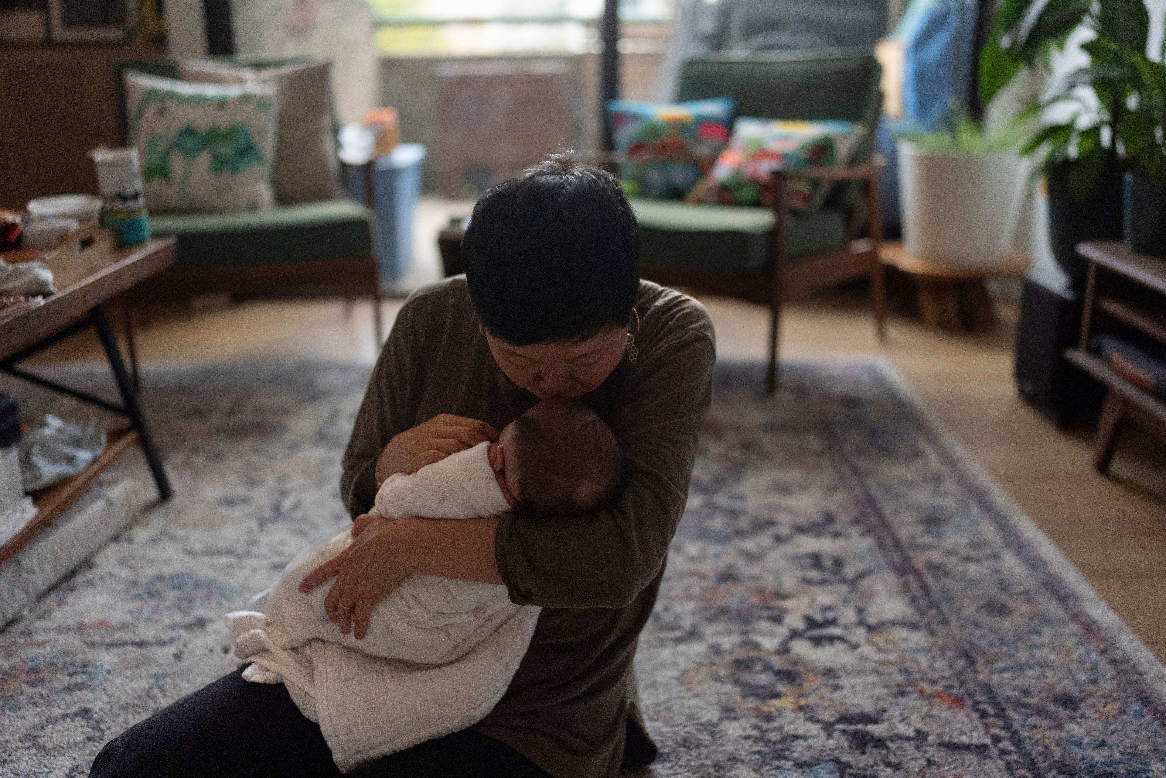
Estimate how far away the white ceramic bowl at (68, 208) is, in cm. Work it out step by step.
Endpoints: (27, 202), (101, 210)
Physical size ~ 18.3 cm
Apparent size = sqrt((101 - 27)**2 + (210 - 202)**2) = 74 px
Focal length ~ 980 px
Depth = focal length * physical size / apparent size = 980 * 18.3 / 74 = 242.4 cm
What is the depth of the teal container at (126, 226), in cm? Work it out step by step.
Endpoints: (101, 225), (149, 225)
Physical size ~ 11.7 cm
Apparent size = 149 - 101 = 48 px
Depth = focal length * physical size / apparent size = 980 * 11.7 / 48 = 238.9 cm
